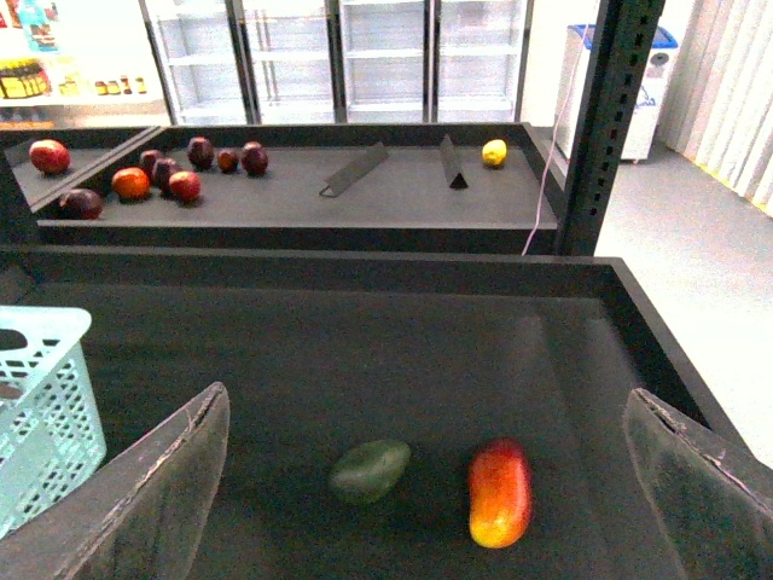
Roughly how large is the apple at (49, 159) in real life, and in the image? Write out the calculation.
True size ~ 10.7 cm
Edges: (49, 139), (49, 174)
Size in the image = 174 - 139 = 35 px
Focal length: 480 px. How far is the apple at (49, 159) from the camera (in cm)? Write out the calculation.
Depth = focal length * true size / size in the image = 480 * 10.7 / 35 = 146.7 cm
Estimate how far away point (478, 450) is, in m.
0.56
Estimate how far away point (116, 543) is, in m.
0.07
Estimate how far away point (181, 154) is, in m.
1.54
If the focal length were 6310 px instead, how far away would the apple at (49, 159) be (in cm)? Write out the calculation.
Depth = focal length * true size / size in the image = 6310 * 10.7 / 35 = 1929.1 cm
